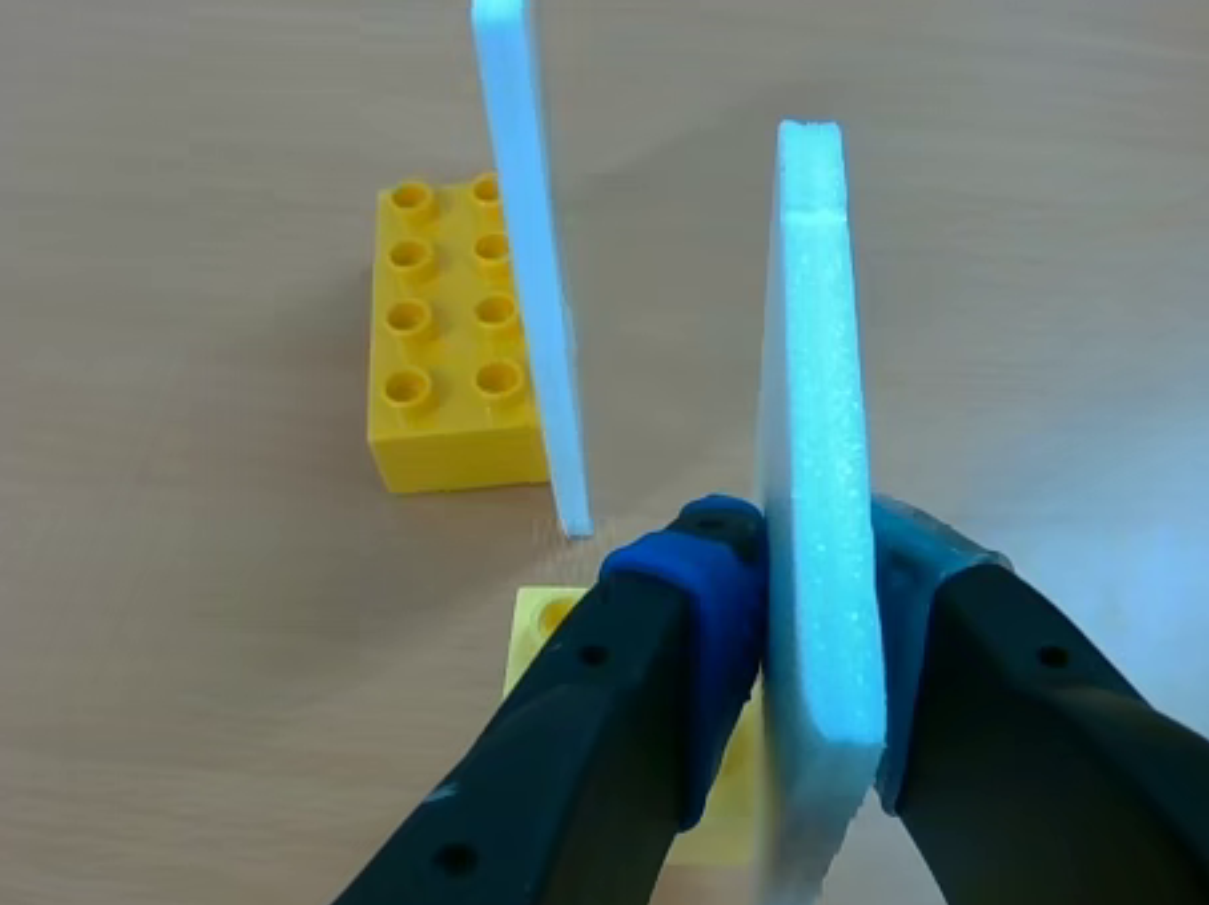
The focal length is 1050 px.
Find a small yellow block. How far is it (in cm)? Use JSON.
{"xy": [454, 424], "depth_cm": 17.1}
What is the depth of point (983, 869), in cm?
9.6
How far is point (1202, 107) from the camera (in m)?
0.266
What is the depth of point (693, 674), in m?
0.105
